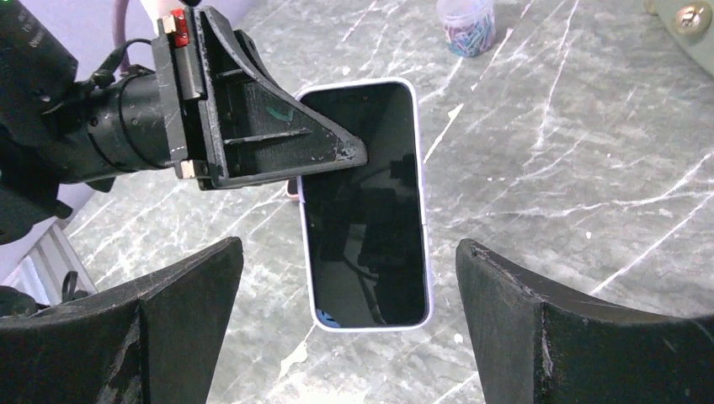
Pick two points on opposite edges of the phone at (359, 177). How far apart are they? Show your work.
Real span: about 14.7 cm
Endpoints: (352, 84), (371, 330)
Apparent span = sqrt((371 - 352)^2 + (330 - 84)^2) = 247 px
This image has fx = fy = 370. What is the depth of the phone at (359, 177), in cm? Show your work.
Depth = focal length * real span / apparent span = 370 * 14.7 / 247 = 22.0 cm
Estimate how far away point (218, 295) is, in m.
0.124
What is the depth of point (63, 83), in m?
0.201
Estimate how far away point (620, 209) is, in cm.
28.5
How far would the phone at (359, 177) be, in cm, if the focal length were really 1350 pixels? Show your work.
Depth = focal length * real span / apparent span = 1350 * 14.7 / 247 = 80.3 cm
